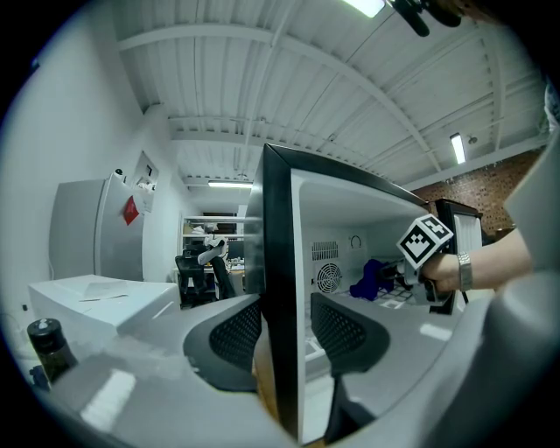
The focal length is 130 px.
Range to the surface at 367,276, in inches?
11.7 inches
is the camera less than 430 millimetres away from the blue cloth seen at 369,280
yep
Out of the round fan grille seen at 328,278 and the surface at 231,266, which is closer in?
the round fan grille seen at 328,278
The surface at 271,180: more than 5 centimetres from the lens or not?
yep
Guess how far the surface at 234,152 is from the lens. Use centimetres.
232.7 centimetres
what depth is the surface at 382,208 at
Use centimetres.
17.9 centimetres
